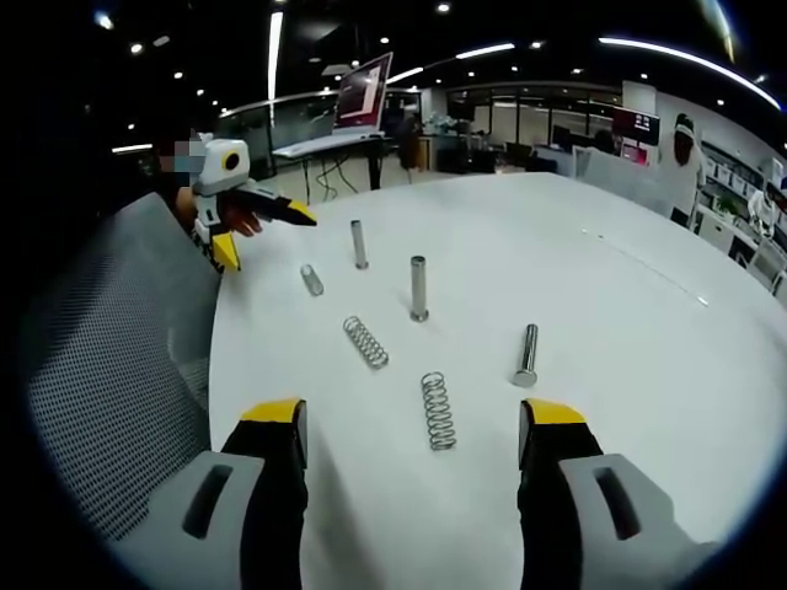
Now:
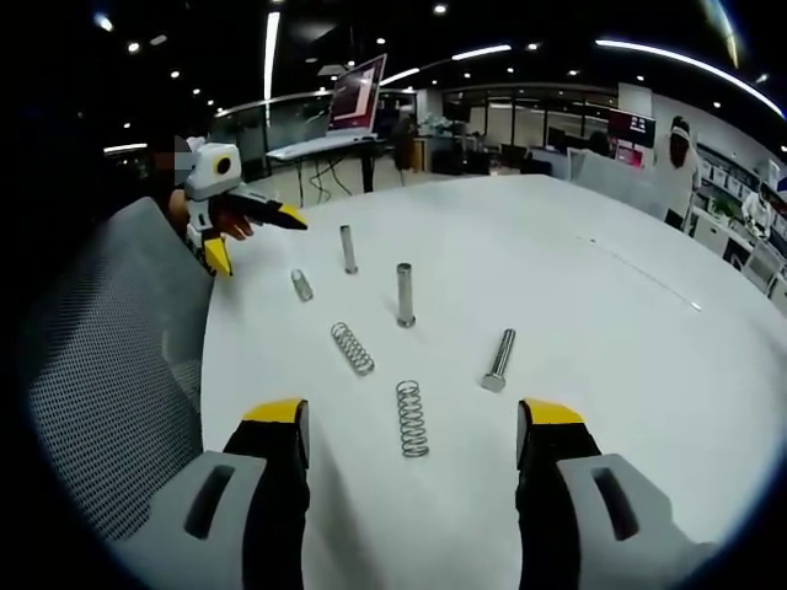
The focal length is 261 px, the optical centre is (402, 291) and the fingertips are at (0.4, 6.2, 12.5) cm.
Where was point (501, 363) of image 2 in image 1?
[529, 358]
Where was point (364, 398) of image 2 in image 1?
[377, 393]
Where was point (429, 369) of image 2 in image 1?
[445, 363]
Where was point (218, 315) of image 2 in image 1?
[225, 311]
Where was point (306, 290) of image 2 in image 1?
[317, 285]
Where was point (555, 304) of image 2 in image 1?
[567, 299]
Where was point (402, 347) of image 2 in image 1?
[417, 341]
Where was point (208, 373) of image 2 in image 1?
[216, 371]
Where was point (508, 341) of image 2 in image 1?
[532, 336]
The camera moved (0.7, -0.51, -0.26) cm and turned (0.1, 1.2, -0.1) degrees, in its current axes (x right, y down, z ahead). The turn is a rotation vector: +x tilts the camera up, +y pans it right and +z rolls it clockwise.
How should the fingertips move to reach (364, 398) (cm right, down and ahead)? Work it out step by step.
In image 1: (377, 393)
Lens distortion: small
Corrected for the turn = (377, 393) rotated by (-0.1, -1.2, 0.1) degrees = (371, 394)
Parallax in x = 371 - 364 = 7 px, too small to triangulate
Depth ≈ 17.1 cm
Right of the camera ≈ -2.6 cm
Down from the camera ≈ 7.5 cm
From the fingertips = (right, down, depth) - fingertips = (-2.6, 7.5, 17.1) - (0.4, 6.2, 12.5) = (-3.0, 1.3, 4.6) cm
Is that point where the fingertips would close? no
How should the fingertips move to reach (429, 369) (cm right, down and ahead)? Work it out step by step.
In image 1: (445, 363)
Lens distortion: small
Corrected for the turn = (445, 363) rotated by (-0.1, -1.2, 0.1) degrees = (439, 363)
Parallax in x = 439 - 429 = 10 px
Pixels from centre = 439 - 402 = 37 px
Depth = (focal length · move right - pixels from centre · move ahead) / parallax = (261 · 0.7 - 37 · (-0.26)) / 10 = (182.7 - (-9.62)) / 10 = 192.32 / 10 = 19.2 cm
Right of the camera ≈ 2.1 cm
Down from the camera ≈ 5.9 cm
From the fingertips = (right, down, depth) - fingertips = (2.1, 5.9, 19.2) - (0.4, 6.2, 12.5) = (1.7, -0.3, 6.7) cm
Is that point where the fingertips would close? no
